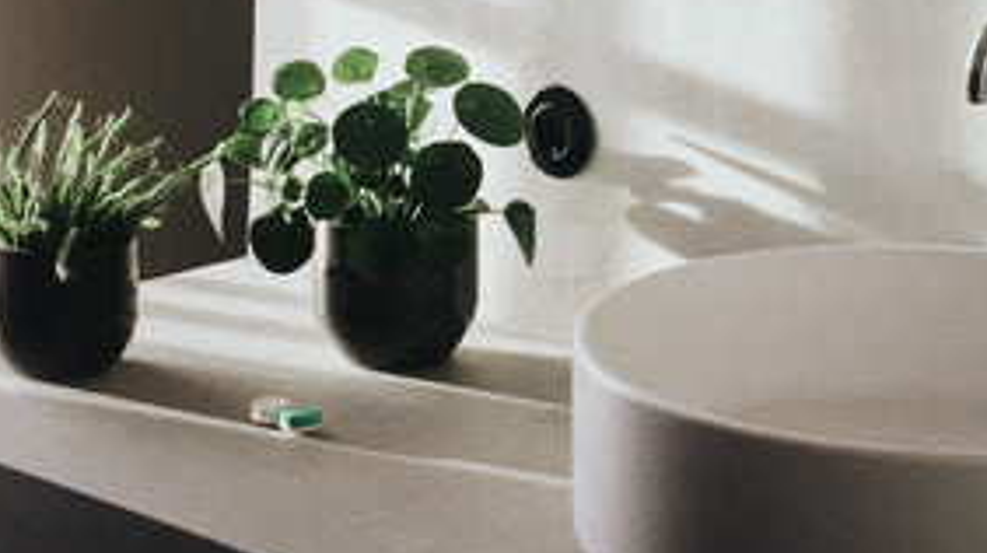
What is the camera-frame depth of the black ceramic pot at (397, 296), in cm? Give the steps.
Edge pixels: (316, 295), (479, 295)
Real size across the line of sight ~ 13.5 cm
Size in pixels = 479 - 316 = 163 px
Focal length ~ 2940 px
Distance from the camera = focal length * real size / size in pixels = 2940 * 13.5 / 163 = 243.5 cm
